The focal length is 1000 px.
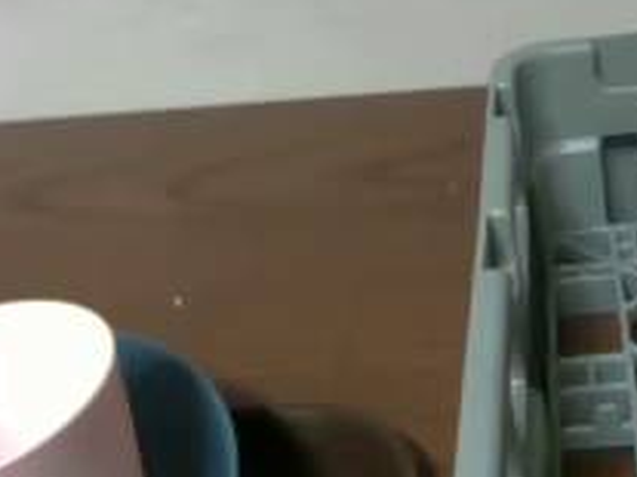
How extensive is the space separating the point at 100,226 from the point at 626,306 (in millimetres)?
286

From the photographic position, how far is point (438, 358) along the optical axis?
392 mm

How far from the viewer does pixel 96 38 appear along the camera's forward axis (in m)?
0.649

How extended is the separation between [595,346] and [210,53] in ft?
1.152

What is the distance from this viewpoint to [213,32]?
630 mm

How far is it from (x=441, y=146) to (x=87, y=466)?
1.055 feet

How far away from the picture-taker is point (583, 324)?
383 millimetres

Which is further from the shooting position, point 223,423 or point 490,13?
point 490,13

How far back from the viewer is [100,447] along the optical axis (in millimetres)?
276

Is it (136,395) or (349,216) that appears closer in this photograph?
(136,395)

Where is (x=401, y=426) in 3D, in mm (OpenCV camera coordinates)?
(31, 68, 365)

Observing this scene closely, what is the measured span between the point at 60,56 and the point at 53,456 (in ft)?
1.451

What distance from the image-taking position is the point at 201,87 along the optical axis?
0.650 meters

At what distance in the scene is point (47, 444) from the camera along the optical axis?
258mm

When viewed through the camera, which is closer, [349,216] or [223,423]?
[223,423]

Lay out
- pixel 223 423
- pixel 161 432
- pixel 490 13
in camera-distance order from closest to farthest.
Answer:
pixel 223 423 < pixel 161 432 < pixel 490 13

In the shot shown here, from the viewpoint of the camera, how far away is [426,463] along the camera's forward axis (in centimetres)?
34.4

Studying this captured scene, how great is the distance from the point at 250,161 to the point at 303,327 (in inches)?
6.68

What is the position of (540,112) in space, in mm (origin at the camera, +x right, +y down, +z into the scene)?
(88, -50, 388)

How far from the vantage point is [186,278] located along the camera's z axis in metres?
0.485

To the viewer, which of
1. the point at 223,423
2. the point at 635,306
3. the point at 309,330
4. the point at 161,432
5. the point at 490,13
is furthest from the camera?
the point at 490,13

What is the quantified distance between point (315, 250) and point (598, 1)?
0.230 m

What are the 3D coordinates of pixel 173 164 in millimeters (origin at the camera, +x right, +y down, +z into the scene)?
(-77, -42, 594)
